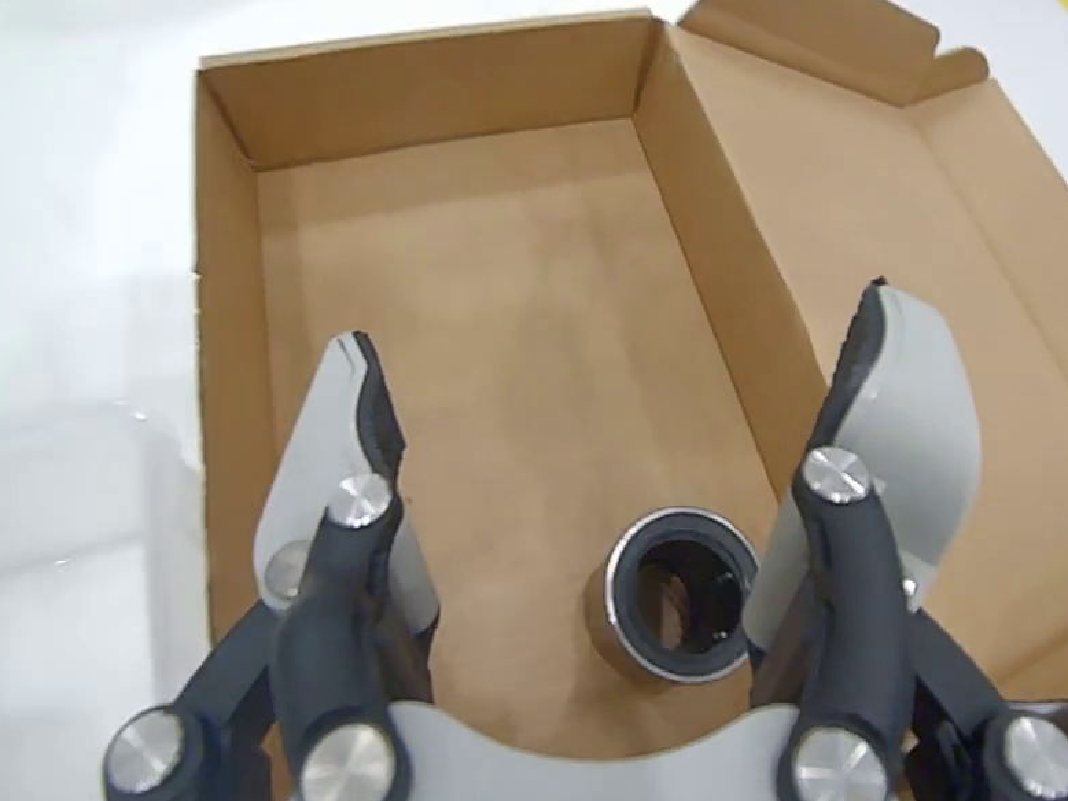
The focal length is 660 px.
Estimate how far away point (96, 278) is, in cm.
29.9
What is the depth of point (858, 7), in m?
0.35
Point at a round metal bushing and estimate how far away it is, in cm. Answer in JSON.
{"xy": [667, 595], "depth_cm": 24.6}
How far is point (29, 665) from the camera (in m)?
0.23
